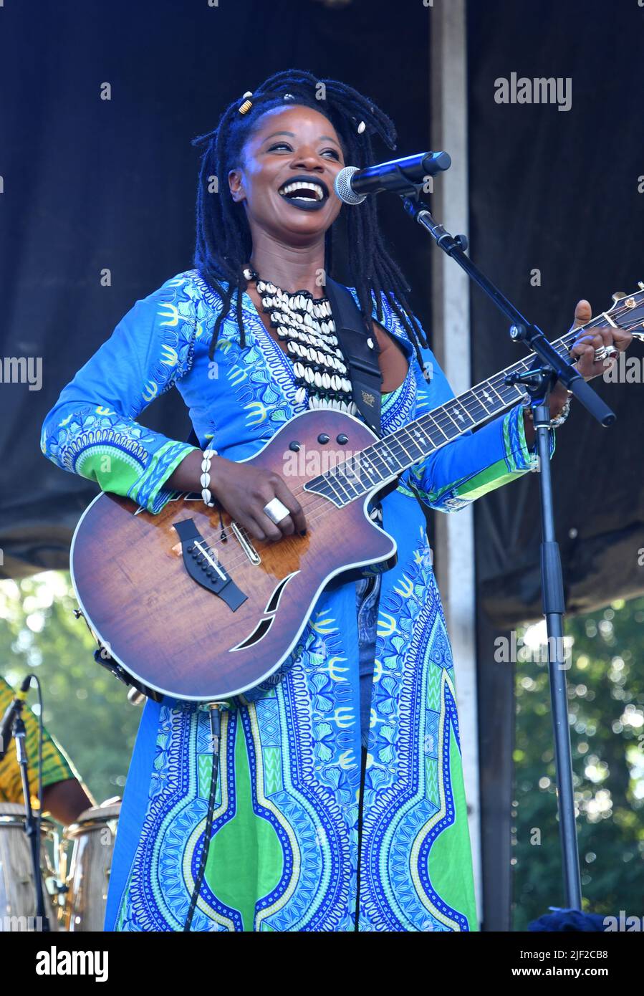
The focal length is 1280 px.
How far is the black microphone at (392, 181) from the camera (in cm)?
274.6
